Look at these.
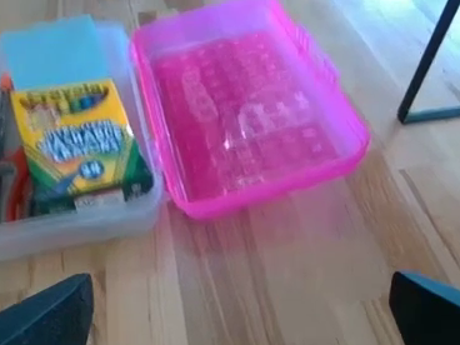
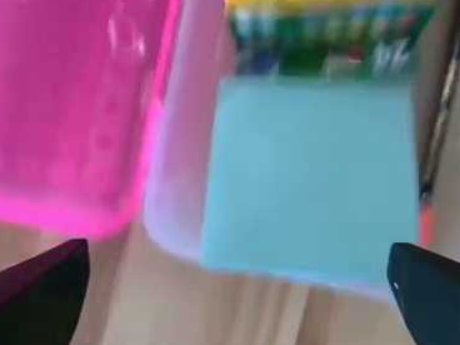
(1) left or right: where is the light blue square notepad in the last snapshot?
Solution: right
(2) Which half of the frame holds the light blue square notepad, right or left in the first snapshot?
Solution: left
